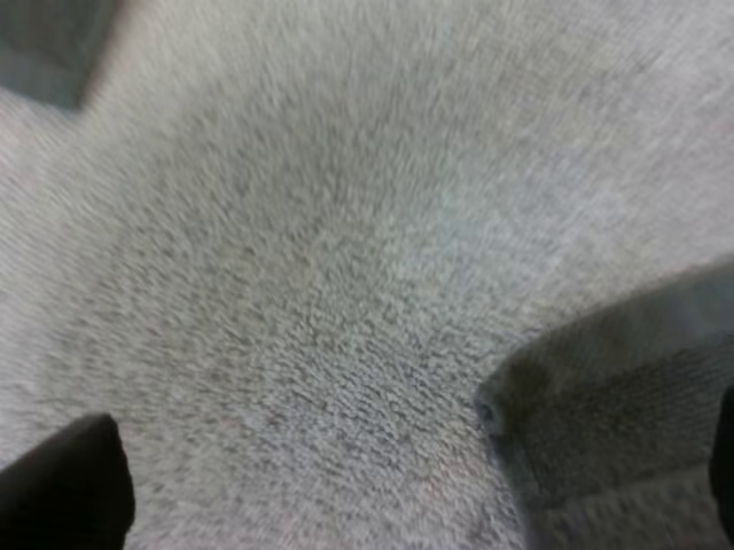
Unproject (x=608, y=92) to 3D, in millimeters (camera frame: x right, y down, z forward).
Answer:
(62, -53, 192)

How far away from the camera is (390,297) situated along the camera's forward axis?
19.9cm

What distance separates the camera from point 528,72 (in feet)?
0.639

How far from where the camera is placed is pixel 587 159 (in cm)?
19.2

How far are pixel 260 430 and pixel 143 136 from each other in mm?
94

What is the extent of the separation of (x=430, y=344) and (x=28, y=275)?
0.405 ft

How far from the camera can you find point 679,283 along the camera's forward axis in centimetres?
18.9

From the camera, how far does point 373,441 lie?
0.199 meters

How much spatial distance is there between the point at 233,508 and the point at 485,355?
0.086 m

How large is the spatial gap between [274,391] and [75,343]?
0.063m

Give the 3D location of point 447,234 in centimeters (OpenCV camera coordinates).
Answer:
(1.9, -1.5, 19.7)

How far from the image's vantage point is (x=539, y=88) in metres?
0.194

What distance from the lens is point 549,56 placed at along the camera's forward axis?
0.194 metres

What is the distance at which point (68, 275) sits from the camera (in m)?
0.211

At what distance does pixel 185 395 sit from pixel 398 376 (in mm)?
63

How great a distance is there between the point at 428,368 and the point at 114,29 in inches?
5.43

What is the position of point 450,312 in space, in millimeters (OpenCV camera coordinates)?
(19, 7, 197)

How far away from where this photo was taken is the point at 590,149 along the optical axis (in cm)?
19.2
